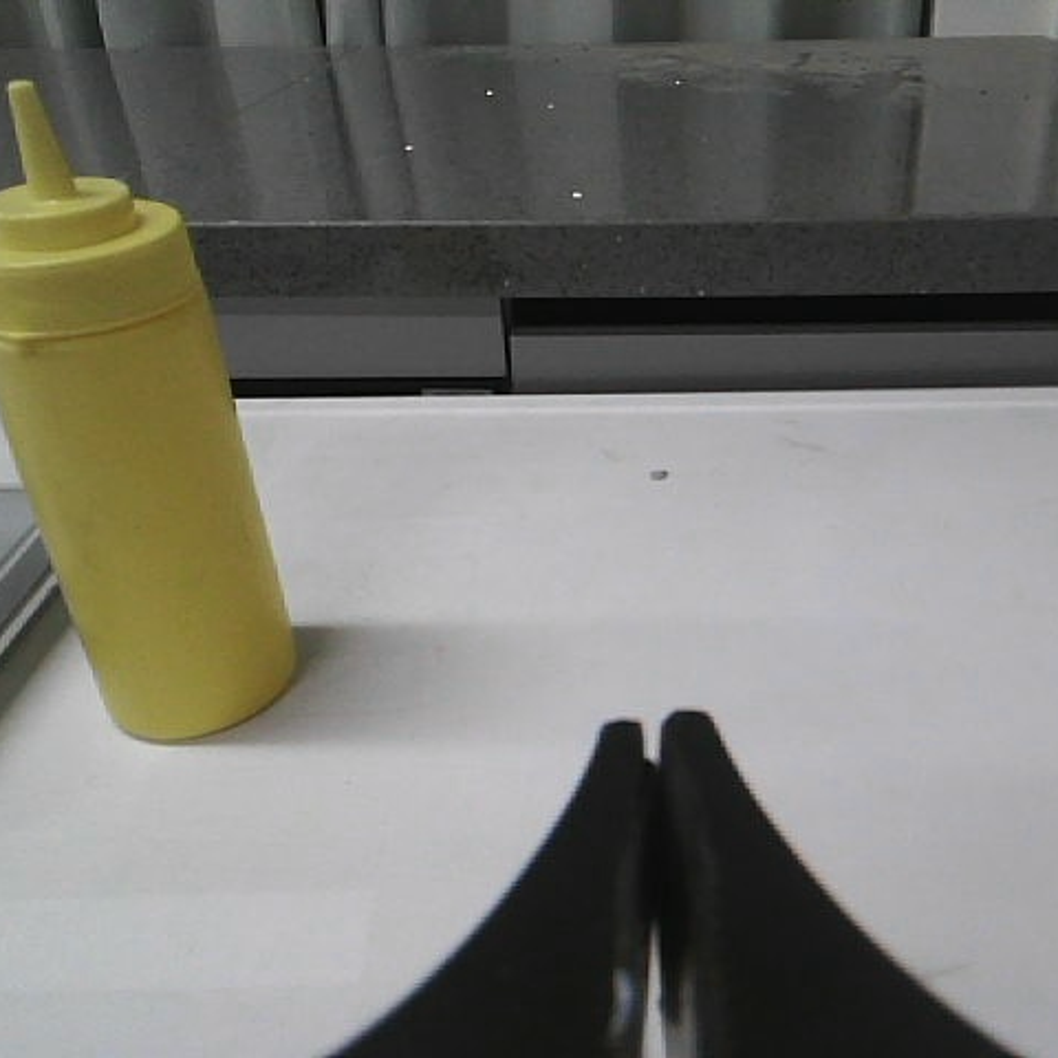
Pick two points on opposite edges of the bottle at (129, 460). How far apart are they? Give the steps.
True span ≈ 19.8 cm
Opposite edges: (12, 82), (214, 733)
Span in the image = √((214 - 12)² + (733 - 82)²) = 682 px
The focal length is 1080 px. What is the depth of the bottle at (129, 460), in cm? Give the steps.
Depth = focal length × true span / span in the image = 1080 × 19.8 / 682 = 31.4 cm
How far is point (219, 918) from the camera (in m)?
0.296
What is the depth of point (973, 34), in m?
1.036
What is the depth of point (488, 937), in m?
0.074
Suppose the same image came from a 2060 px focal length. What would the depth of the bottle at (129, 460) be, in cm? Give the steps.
Depth = focal length × true span / span in the image = 2060 × 19.8 / 682 = 59.8 cm
